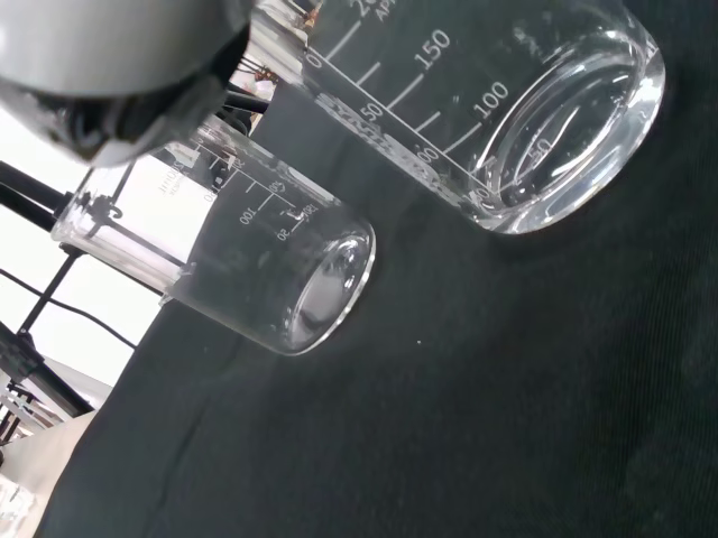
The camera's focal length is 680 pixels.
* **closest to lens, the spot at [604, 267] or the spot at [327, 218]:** spot at [604, 267]
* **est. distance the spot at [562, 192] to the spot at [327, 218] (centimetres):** 10.7
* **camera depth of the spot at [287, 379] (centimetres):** 25.4
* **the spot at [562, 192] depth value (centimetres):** 16.3
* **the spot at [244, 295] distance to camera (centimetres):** 24.0
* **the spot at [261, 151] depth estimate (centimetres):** 24.3
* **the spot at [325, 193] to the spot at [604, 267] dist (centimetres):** 13.1
